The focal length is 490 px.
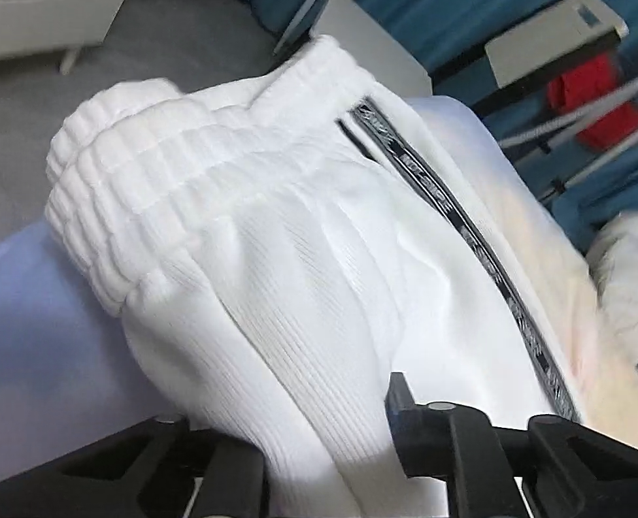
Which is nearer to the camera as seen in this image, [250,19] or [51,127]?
[51,127]

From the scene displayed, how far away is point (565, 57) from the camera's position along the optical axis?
0.933 metres

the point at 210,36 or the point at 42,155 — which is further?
the point at 210,36

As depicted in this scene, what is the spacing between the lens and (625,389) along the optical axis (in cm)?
53.8

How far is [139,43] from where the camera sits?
1.297 metres

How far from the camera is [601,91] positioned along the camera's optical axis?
114.5 cm

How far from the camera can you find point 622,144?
1085 millimetres

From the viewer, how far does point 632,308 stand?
0.992 metres

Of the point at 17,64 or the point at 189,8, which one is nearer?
the point at 17,64

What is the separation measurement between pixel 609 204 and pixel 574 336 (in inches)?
44.89

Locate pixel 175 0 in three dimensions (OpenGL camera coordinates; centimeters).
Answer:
(-52.4, 90.7, -151.0)

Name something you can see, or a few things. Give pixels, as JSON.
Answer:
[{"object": "black-and-white lettered tape", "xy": [461, 221]}, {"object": "white ribbed garment", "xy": [259, 221]}]

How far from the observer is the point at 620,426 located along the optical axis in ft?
1.609

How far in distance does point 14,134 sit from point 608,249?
1440 mm

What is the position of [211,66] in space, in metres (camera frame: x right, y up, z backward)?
(-0.350, 0.608, -1.452)

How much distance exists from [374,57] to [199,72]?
1.882 feet

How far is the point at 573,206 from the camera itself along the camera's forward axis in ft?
4.600

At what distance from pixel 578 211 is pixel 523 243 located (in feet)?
3.671
